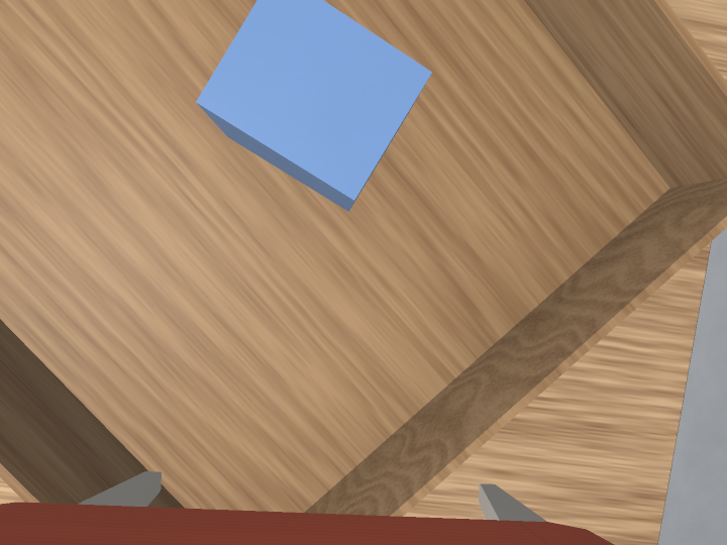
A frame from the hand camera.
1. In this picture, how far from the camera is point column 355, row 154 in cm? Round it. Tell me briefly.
Close to 12 cm.
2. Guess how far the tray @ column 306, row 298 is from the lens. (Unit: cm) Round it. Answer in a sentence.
That's 16 cm.
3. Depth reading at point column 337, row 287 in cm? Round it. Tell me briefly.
About 16 cm.
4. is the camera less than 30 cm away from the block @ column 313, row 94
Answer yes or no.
yes
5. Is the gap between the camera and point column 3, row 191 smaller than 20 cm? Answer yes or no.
yes
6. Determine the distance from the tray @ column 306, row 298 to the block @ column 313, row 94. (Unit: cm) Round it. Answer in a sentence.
It's about 7 cm.
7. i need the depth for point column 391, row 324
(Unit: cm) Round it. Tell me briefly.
Around 16 cm.
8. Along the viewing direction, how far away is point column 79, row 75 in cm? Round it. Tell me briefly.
15 cm, roughly.
